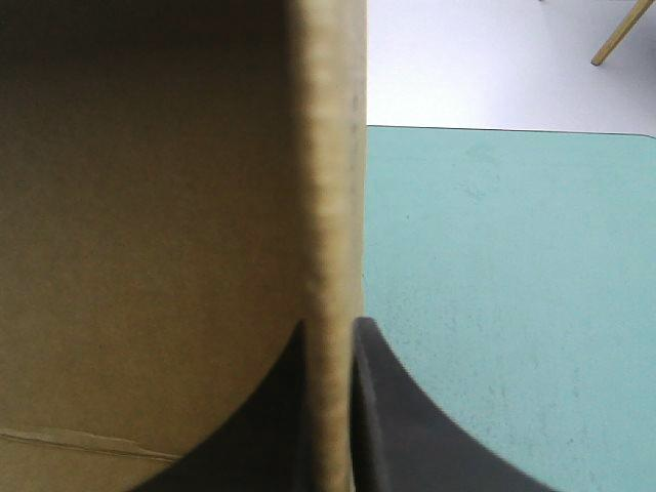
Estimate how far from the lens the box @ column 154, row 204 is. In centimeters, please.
approximately 18.5 cm

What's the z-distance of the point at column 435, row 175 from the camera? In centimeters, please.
approximately 58.6 cm

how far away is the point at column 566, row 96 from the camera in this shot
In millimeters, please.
approximately 727 mm

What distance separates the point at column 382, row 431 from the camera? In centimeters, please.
approximately 7.4 cm

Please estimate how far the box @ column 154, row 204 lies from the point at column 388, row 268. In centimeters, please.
approximately 35.5 cm

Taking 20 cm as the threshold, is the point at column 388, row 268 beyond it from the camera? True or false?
true

